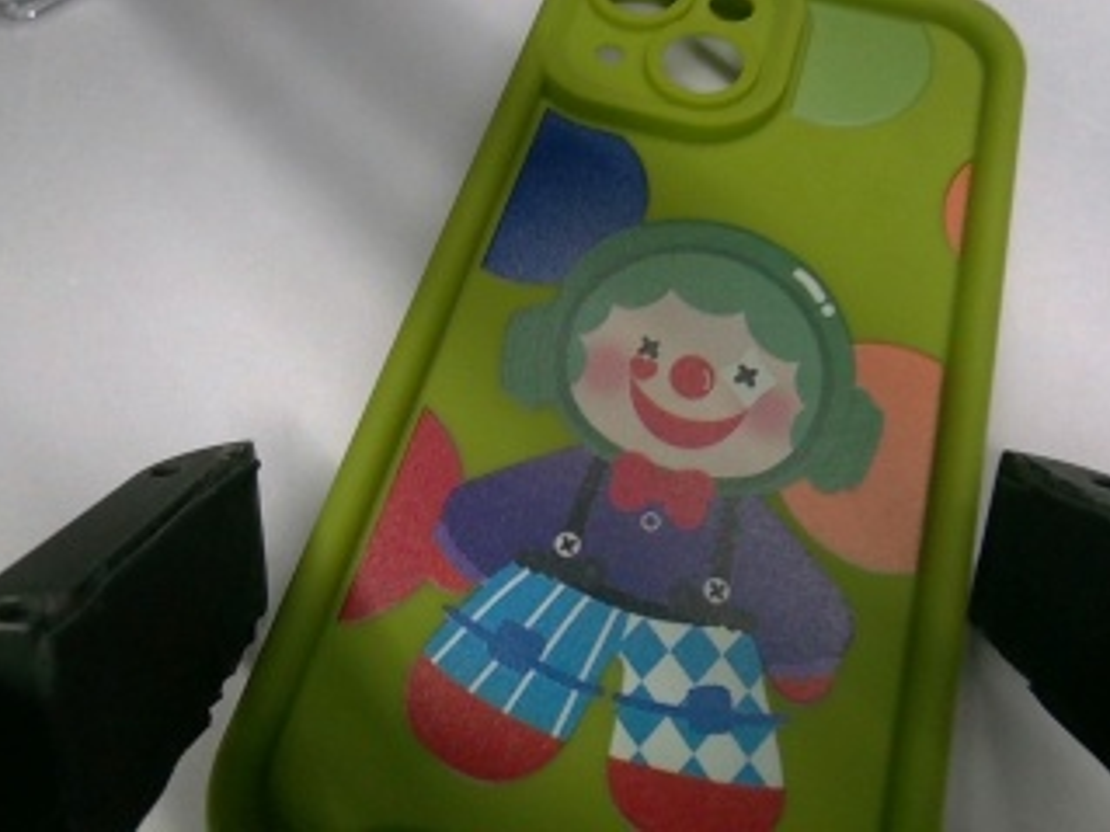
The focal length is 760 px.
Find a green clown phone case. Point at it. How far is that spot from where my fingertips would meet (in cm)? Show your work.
Where the fingertips would meet: pixel (601, 472), depth ~ 11.2 cm
Green clown phone case: pixel (617, 631), depth ~ 8.6 cm
Ahead = object depth - fingertip depth = 8.6 - 11.2 = -2.6 cm
Right of the fingertips ~ 0.0 cm
Down from the fingertips ~ 1.6 cm
Total distance = sqrt(ahead**2 + right**2 + down**2) = sqrt((-2.6)**2 + 0.0**2 + 1.6**2) = 3.1 cm
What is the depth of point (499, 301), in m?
0.10
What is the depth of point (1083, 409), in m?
0.11
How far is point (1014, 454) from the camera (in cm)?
8.1
